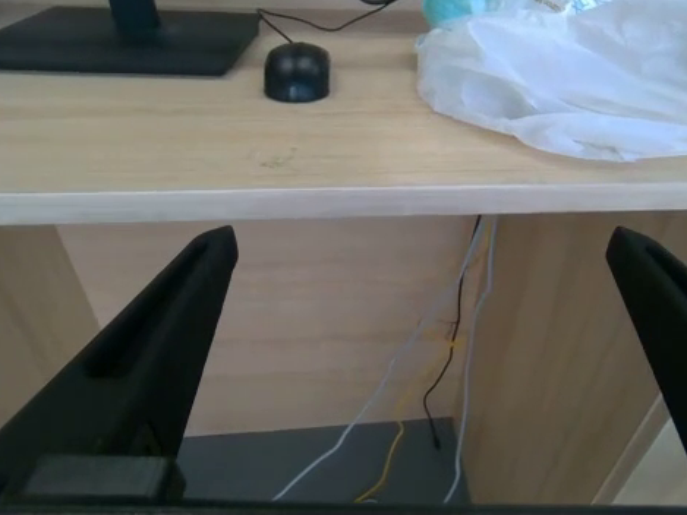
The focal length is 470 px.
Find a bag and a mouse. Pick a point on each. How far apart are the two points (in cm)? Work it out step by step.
Bag: pixel (649, 76), depth ≈ 27.6 cm
Mouse: pixel (298, 60), depth ≈ 36.1 cm
Offset across the image ≈ 22.9 cm
Depth offset = 36.1 − 27.6 = 8.5 cm
Distance = √(offset across the image² + depth offset²) = √(22.9² + 8.5²) = 24.4 cm
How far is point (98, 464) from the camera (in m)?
0.062
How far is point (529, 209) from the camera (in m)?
0.290
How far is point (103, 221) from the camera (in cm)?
26.8
